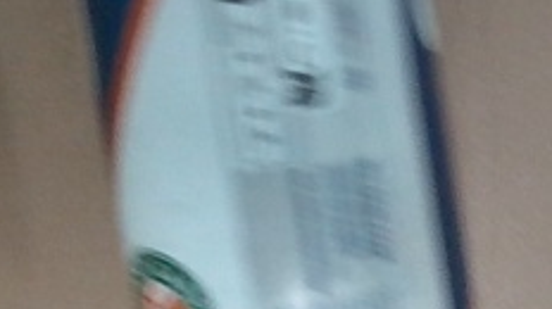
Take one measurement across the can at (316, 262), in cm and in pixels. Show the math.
Actual span ≈ 6.1 cm
Opposite edges: (136, 290), (460, 240)
Apparent span = sqrt((460 - 136)^2 + (290 - 240)^2) = 328 px
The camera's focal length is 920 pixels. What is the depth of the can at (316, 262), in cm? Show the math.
Depth = focal length * actual span / apparent span = 920 * 6.1 / 328 = 17.1 cm
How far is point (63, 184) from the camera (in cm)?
24.1
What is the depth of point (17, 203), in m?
0.241
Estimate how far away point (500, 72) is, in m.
0.244
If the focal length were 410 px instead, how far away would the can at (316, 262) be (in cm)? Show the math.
Depth = focal length * actual span / apparent span = 410 * 6.1 / 328 = 7.6 cm
